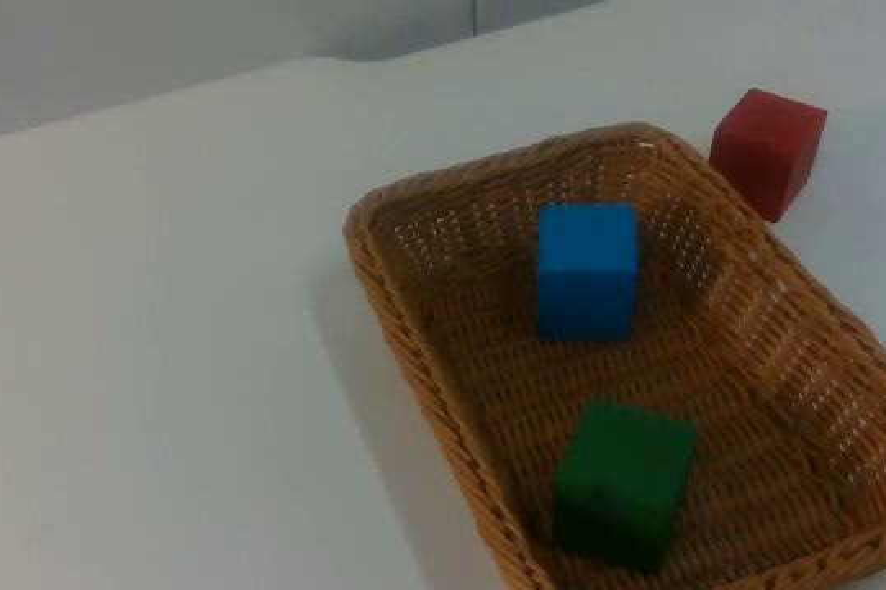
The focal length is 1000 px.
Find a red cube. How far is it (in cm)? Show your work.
Pixel: (767, 138)
Endpoints: (715, 139), (810, 169)
Span in pixels = sqrt((810 - 715)**2 + (169 - 139)**2) = 100 px
Physical span ~ 6.2 cm
Depth = focal length * physical span / span in pixels = 1000 * 6.2 / 100 = 62.0 cm
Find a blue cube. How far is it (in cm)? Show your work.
Pixel: (588, 241)
Endpoints: (587, 205), (587, 338)
Span in pixels = 338 - 205 = 133 px
Physical span ~ 6.8 cm
Depth = focal length * physical span / span in pixels = 1000 * 6.8 / 133 = 51.1 cm
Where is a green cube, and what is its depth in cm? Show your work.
Pixel: (621, 474)
Endpoints: (600, 557), (639, 408)
Span in pixels = sqrt((639 - 600)**2 + (557 - 408)**2) = 154 px
Physical span ~ 6.6 cm
Depth = focal length * physical span / span in pixels = 1000 * 6.6 / 154 = 42.9 cm
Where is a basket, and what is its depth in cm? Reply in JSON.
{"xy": [824, 476], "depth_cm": 46.6}
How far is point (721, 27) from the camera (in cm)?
74.6
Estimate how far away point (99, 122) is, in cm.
70.3
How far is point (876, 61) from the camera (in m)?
0.70
